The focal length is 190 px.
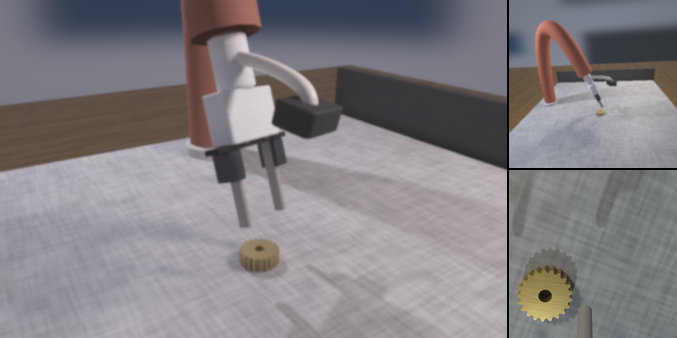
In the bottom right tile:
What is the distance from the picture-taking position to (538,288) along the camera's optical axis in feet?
0.507

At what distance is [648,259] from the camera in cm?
17.9

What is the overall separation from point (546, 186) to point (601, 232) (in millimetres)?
59

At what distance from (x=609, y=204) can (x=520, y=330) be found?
0.138 meters

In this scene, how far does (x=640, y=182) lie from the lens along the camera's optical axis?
16.7cm

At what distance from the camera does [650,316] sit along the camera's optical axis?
7.46 inches

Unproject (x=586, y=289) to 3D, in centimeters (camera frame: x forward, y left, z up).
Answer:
(17.7, 0.6, -3.2)

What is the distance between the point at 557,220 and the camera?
6.43 inches

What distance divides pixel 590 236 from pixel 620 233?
27 mm

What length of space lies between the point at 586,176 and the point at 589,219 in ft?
0.115

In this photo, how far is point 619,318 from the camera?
0.186 m

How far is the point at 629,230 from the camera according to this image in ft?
0.567

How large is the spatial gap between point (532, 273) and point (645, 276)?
102 millimetres

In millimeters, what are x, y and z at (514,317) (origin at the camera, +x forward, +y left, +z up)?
(172, 70, -57)

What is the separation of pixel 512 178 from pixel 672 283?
170mm

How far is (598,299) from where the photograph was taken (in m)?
0.180

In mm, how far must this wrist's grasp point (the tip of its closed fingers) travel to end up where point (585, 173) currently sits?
116

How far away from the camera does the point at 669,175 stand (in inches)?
6.67

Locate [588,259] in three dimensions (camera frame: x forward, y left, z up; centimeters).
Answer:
(17.2, 0.4, -0.5)
